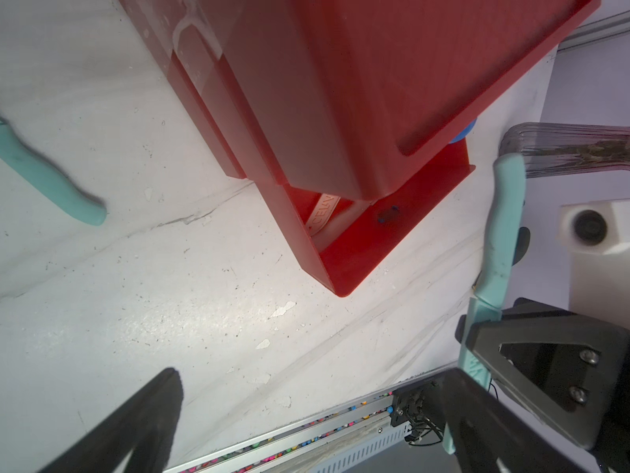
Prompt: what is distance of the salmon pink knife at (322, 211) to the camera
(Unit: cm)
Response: 25.1 cm

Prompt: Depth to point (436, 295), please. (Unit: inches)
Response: 20.4 in

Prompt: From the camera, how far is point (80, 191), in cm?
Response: 21.9 cm

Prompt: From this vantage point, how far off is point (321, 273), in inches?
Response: 8.0 in

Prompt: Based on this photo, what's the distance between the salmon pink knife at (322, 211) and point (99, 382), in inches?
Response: 10.2 in

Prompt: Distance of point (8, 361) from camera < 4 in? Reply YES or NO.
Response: NO

